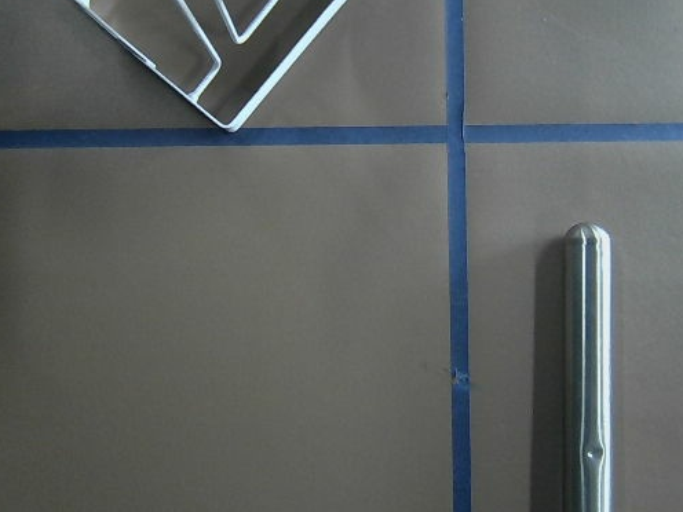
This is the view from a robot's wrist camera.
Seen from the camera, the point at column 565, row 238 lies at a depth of 35cm.
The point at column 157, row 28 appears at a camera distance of 35cm.
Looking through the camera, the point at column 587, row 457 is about 34cm away.
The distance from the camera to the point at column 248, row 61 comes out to 35cm.
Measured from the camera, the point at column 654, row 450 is 35cm away.
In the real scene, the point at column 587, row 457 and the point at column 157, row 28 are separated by 33cm, point to point.
